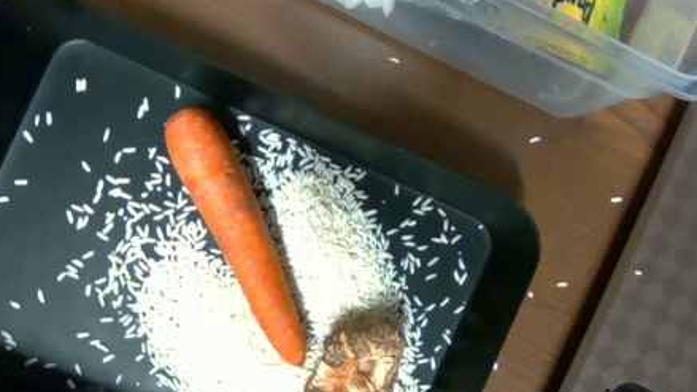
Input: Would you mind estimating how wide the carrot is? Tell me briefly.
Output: 2.3 cm, roughly.
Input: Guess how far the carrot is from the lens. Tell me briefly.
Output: Roughly 23.8 cm.
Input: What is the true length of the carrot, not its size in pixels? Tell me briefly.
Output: Approximately 13.3 cm.
